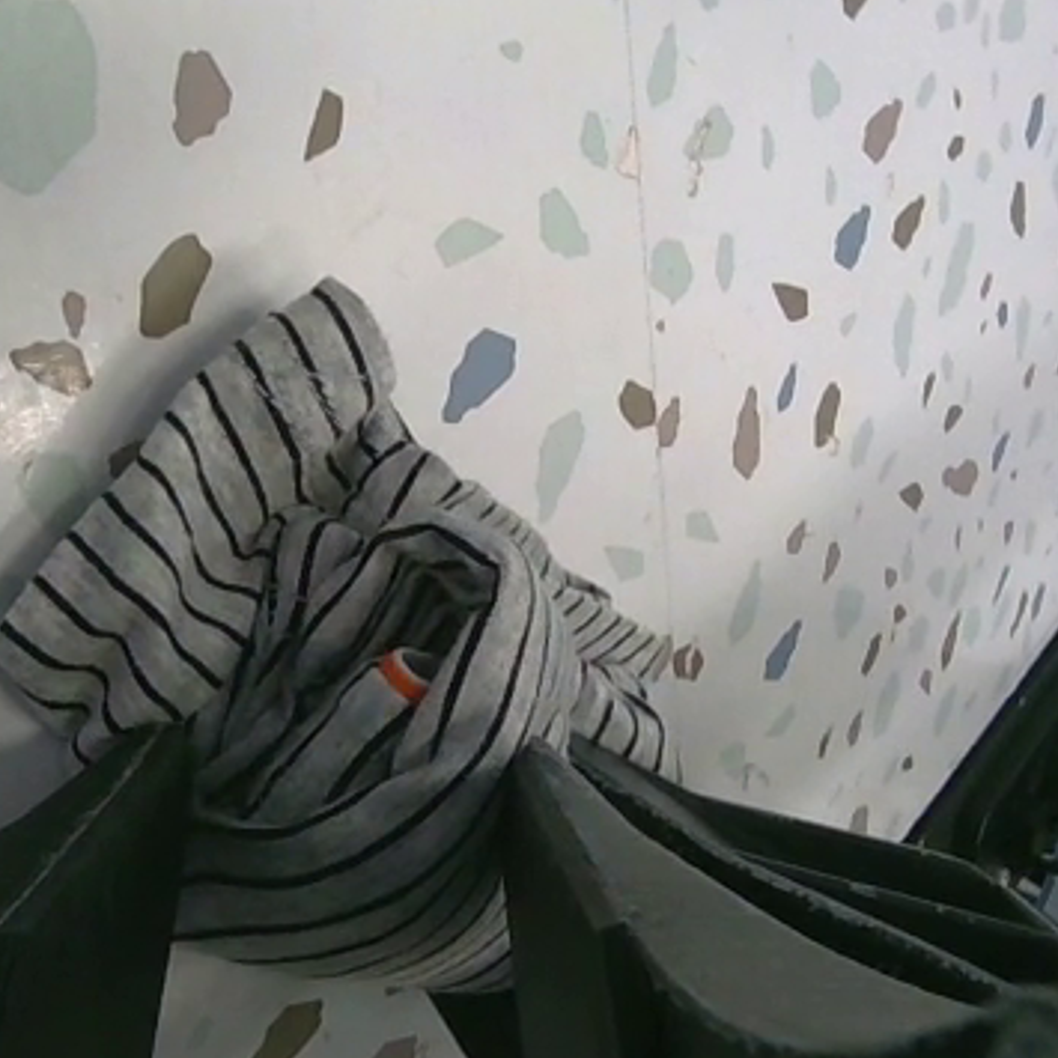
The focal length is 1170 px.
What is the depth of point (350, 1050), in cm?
20.3
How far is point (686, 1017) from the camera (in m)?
0.062
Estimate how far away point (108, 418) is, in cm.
14.1
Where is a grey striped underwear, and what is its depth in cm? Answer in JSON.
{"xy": [287, 585], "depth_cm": 14.9}
